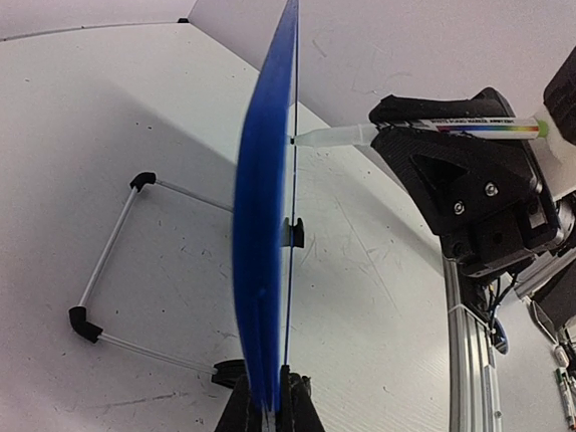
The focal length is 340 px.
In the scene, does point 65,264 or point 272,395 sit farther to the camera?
point 65,264

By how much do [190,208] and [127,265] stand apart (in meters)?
0.09

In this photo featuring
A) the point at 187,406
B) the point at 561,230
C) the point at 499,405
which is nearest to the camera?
the point at 561,230

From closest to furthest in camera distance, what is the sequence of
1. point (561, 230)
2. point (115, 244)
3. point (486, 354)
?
point (561, 230)
point (115, 244)
point (486, 354)

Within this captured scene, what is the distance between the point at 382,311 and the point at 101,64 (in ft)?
1.54

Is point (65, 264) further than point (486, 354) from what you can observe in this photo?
No

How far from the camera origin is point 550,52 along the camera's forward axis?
1.594 feet

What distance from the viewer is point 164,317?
22.3cm

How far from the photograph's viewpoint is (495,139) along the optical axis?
14.0cm

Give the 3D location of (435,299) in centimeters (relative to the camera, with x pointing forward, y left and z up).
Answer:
(46.7, -21.9, -12.4)

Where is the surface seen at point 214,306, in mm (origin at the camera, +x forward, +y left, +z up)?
(255, 57, -71)

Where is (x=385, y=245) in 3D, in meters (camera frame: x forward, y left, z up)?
(0.484, -0.143, -0.043)

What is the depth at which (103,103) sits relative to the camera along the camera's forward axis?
32.7 cm

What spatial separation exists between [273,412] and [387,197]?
22.76 inches

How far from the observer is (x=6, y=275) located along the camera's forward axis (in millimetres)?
166

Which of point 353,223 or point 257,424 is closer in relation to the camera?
point 257,424

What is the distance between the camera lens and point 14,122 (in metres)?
0.24

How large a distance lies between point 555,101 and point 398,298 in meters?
0.33

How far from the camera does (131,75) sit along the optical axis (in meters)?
0.40

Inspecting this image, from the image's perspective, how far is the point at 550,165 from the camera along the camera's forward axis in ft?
0.47

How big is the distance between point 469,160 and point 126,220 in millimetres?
245

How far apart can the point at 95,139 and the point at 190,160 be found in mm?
104

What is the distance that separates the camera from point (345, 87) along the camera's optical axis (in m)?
0.66
